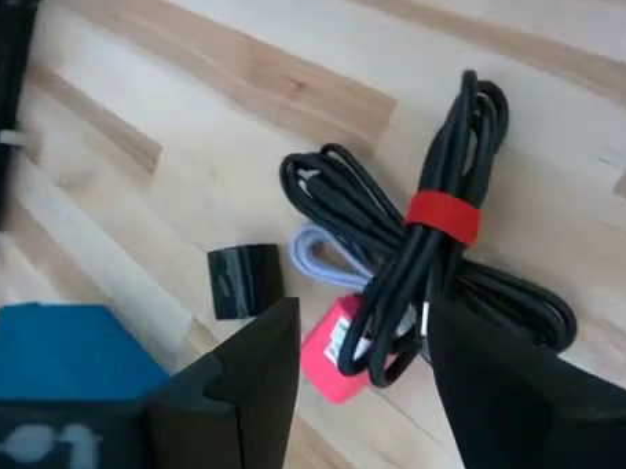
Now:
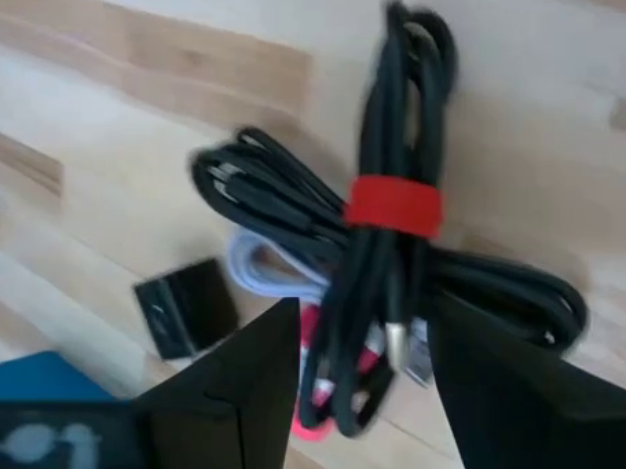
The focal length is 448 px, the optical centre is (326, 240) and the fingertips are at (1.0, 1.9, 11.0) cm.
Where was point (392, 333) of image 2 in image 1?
[424, 309]
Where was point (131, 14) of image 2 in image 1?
[259, 45]
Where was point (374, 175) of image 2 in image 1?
[432, 190]
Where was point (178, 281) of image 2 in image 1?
[246, 254]
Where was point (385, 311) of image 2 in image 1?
[423, 294]
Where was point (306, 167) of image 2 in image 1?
[374, 181]
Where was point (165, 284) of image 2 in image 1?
[236, 254]
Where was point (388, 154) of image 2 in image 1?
[446, 177]
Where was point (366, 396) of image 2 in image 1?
[395, 358]
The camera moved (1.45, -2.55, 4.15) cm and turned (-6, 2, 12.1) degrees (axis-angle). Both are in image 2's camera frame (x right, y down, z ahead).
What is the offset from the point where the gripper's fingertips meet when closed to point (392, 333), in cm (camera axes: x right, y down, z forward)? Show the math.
Same point in image 1: (424, 309)
Lens distortion: small
Corrected for the turn = (424, 309) rotated by (6, -2, -12.1) degrees = (414, 242)
Shift in y = 242 − 333 = -91 px
Pixels from centre = 242 − 240 = 2 px
Depth = (focal length × move down − pixels from centre × move ahead) ÷ shift = (448 × (-2.55) − 2 × 4.15) ÷ (-91) = (-1142.4 − 8.3) ÷ (-91) = -1150.7 ÷ (-91) = 12.6 cm
Right of the camera = (x − centre x) × depth ÷ focal length = (392 − 326) × 12.6 ÷ 448 = 1.9 cm
Down from the camera = (y − centre y) × depth ÷ focal length = (333 − 240) × 12.6 ÷ 448 = 2.6 cm
From the fingertips = (right, down, depth) − fingertips = (1.9, 2.6, 12.6) − (1.0, 1.9, 11.0) = (0.9, 0.7, 1.6) cm
Would closing now pinch that exact spot? maybe
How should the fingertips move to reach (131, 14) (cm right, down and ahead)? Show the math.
Same point in image 1: (259, 45)
Lens distortion: small
Corrected for the turn = (259, 45) rotated by (6, -2, -12.1) degrees = (192, 7)
Shift in x = 192 − 131 = 61 px
Pixels from centre = 192 − 326 = -134 px
Depth = (focal length × move right − pixels from centre × move ahead) ÷ shift = (448 × 1.45 − (-134) × 4.15) ÷ 61 = (649.6 − (-556.1)) ÷ 61 = 1205.7 ÷ 61 = 19.8 cm
Right of the camera = (x − centre x) × depth ÷ focal length = (131 − 326) × 19.8 ÷ 448 = -8.6 cm
Down from the camera = (y − centre y) × depth ÷ focal length = (14 − 240) × 19.8 ÷ 448 = -10.0 cm
From the fingertips = (right, down, depth) − fingertips = (-8.6, -10.0, 19.8) − (1.0, 1.9, 11.0) = (-9.6, -11.9, 8.8) cm
Would closing now pinch that exact spot? no
